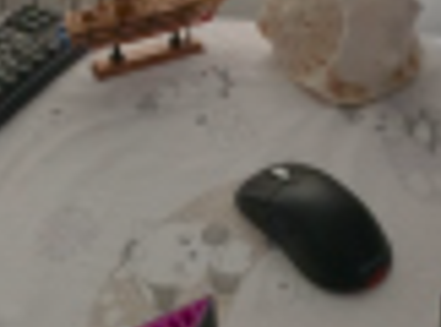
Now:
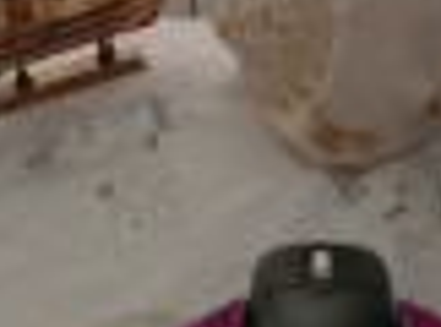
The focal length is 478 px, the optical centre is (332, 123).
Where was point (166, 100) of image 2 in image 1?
[226, 70]
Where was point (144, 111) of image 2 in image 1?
[213, 76]
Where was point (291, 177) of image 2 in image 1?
[316, 111]
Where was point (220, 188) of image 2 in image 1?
[275, 116]
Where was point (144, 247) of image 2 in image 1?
[236, 147]
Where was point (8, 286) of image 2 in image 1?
[147, 173]
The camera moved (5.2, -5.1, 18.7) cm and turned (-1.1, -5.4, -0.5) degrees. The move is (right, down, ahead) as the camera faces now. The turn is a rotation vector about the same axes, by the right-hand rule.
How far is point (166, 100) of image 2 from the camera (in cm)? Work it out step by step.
In image 1: (226, 70)
Lens distortion: too large to triangulate
Estimated depth ≈ 32.5 cm
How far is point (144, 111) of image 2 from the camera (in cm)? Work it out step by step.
In image 1: (213, 76)
Lens distortion: too large to triangulate
Estimated depth ≈ 31.5 cm
